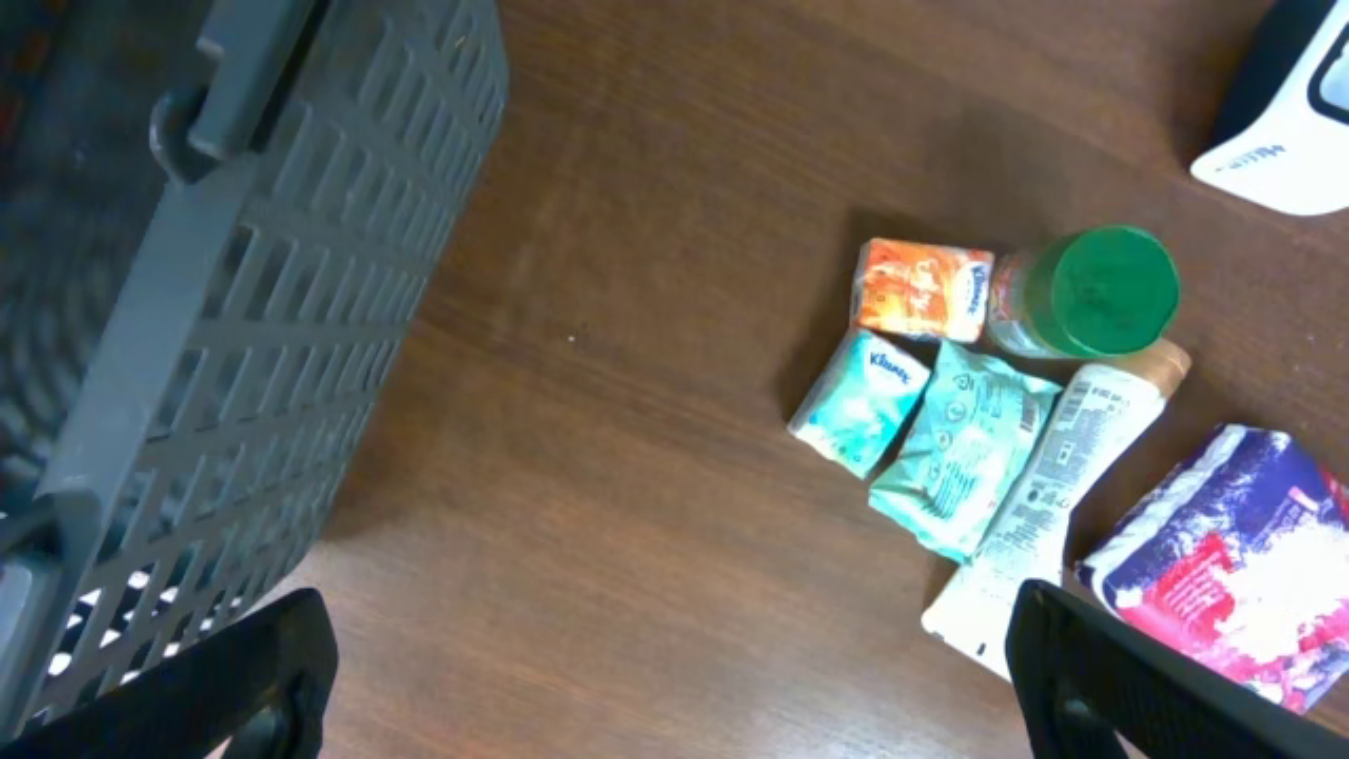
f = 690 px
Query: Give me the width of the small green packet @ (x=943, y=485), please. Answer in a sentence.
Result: I'd say 6.2cm.
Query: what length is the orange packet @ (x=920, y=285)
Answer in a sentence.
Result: It's about 7.8cm long.
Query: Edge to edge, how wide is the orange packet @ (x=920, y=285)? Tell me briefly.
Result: Around 5.3cm, I'd say.
